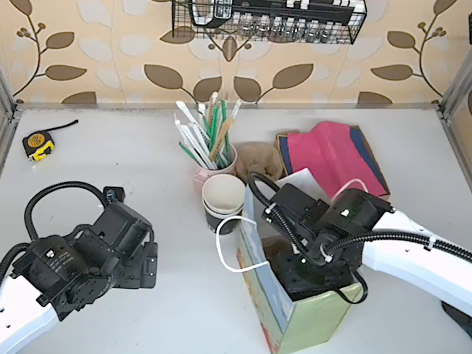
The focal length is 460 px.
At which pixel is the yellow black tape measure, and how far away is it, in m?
(39, 145), 1.110 m
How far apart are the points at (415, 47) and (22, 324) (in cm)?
105.3
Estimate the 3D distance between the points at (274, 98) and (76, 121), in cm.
52.7
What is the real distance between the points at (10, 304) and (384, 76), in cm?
103.6
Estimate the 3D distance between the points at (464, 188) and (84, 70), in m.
0.959
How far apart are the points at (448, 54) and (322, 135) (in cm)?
38.6
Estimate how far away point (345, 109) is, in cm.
123.8
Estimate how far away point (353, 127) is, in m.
1.101
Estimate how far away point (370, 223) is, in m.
0.533
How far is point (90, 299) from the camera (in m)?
0.530
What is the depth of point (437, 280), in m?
0.483
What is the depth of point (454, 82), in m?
1.189
